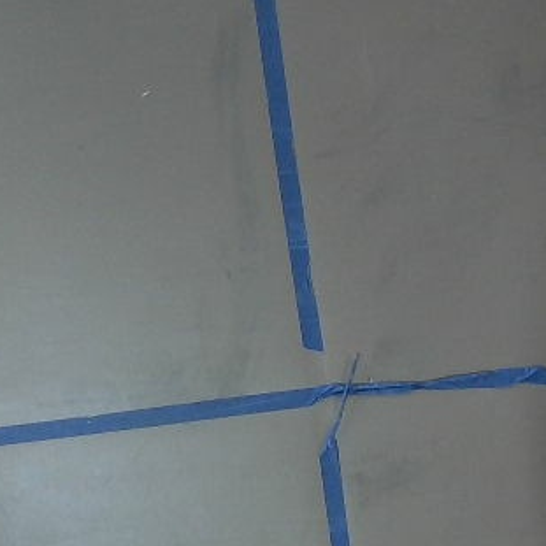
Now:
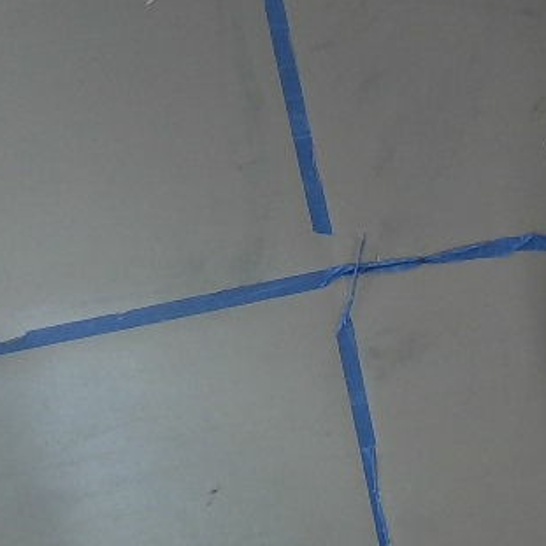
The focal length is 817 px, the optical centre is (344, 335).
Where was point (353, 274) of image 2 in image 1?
[342, 395]
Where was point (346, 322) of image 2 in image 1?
[331, 444]
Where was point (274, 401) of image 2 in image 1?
[248, 521]
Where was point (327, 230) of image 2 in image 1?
[318, 347]
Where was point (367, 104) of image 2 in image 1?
[371, 218]
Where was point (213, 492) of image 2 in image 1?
out of view
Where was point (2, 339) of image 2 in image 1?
out of view
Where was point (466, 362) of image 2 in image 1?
[456, 496]
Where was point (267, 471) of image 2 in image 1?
out of view
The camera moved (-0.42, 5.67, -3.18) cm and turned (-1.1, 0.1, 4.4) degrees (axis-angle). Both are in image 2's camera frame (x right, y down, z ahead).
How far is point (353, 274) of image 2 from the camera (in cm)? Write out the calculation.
Same point in image 1: (342, 395)
Lens distortion: small
Without the rotation = (342, 395) rotated by (1.1, -0.1, -4.4) degrees = (345, 379)
Parallax in y = 379 - 274 = 105 px
Pixels from centre = 379 - 335 = 44 px
Depth = (focal length * move down - pixels from centre * move ahead) / parallax = (817 * 5.67 - 44 * (-3.18)) / 105 = (4632.39 - (-139.92)) / 105 = 4772.31 / 105 = 45.5 cm
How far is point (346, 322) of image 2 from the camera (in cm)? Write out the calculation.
Same point in image 1: (331, 444)
Lens distortion: small
Without the rotation = (331, 444) rotated by (1.1, -0.1, -4.4) degrees = (337, 429)
Parallax in y = 429 - 322 = 107 px
Pixels from centre = 429 - 335 = 94 px
Depth = (focal length * move down - pixels from centre * move ahead) / parallax = (817 * 5.67 - 94 * (-3.18)) / 107 = (4632.39 - (-298.92)) / 107 = 4931.31 / 107 = 46.1 cm
